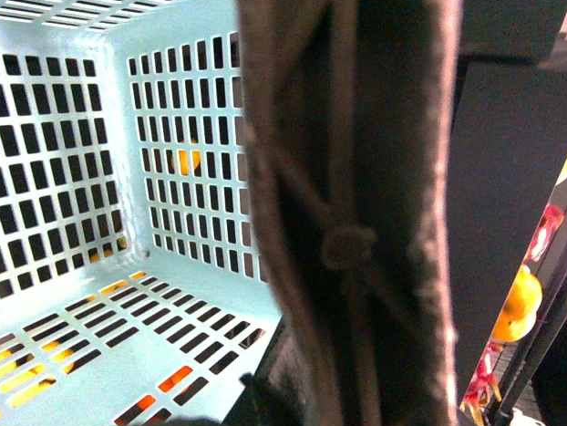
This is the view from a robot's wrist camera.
Tell which is farther away: pixel (103, 266) or pixel (57, 397).

Pixel (103, 266)

So how far away from us is pixel (67, 111) in this picture? A rough figure will do.

Around 29 centimetres

Pixel (127, 70) is how far from the camera? A rough figure will do.

Around 30 centimetres

Camera-to-pixel (213, 247) range? A rough figure will do.

Around 32 centimetres

Looking at this photo, is pixel (70, 284) farther from the camera than pixel (216, 45)? Write 1 for yes and 0 for no.

1

What is the Euclidean distance between pixel (57, 397) and pixel (127, 70)? A rough figure will do.

Around 24 centimetres

Pixel (216, 45) is how far from pixel (67, 111)? A rough figure will do.

Around 13 centimetres

